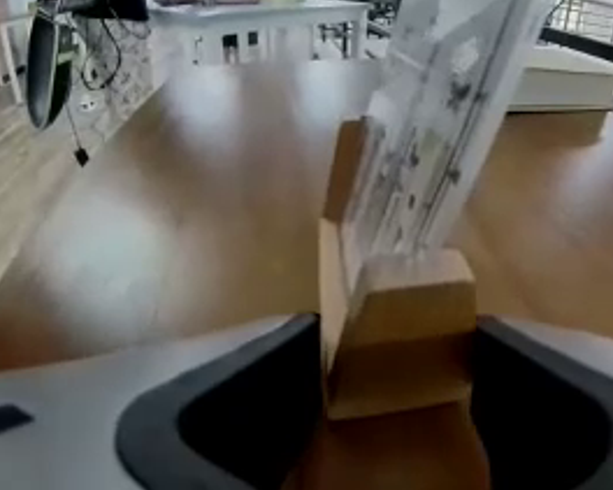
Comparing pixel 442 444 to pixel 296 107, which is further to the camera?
pixel 296 107

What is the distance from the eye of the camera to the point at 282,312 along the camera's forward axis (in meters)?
0.142

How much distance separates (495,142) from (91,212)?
28.0 centimetres

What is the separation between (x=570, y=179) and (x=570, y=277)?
10.0cm

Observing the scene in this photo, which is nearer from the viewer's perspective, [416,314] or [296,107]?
[416,314]

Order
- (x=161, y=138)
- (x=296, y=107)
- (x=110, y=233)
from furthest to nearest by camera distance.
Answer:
(x=296, y=107) > (x=161, y=138) > (x=110, y=233)

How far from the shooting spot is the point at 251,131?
28.1 centimetres

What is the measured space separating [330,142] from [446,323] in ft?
0.635

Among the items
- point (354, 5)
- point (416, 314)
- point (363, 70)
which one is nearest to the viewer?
point (416, 314)

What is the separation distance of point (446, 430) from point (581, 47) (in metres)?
0.660

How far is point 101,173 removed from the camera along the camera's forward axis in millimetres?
232

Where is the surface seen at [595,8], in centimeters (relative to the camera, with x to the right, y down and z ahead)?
(415.6, -328.3, 314.1)

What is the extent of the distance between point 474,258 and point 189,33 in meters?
1.284

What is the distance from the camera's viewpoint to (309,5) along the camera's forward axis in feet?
3.928

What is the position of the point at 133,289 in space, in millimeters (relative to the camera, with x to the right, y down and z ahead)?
(-74, 21, 155)

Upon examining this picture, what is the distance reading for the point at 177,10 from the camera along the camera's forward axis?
1173 mm

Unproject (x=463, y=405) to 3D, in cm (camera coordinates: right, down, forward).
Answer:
(4.7, 5.4, 10.7)

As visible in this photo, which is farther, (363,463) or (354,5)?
(354,5)

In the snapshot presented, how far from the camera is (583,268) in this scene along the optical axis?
0.135 m

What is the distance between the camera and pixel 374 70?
0.435m

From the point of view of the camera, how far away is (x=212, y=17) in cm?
96.6

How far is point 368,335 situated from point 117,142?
0.853 feet

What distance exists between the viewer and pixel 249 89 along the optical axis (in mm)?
370
